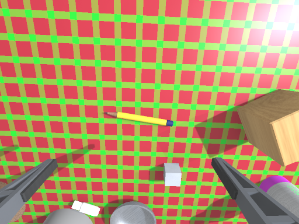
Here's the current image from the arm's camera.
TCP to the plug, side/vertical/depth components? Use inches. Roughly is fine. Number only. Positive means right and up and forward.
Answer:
[-4, -7, 4]
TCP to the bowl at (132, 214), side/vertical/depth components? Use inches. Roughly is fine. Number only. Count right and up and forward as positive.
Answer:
[-1, -8, 4]
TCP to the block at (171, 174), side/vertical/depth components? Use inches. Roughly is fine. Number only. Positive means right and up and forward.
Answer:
[2, -4, 4]
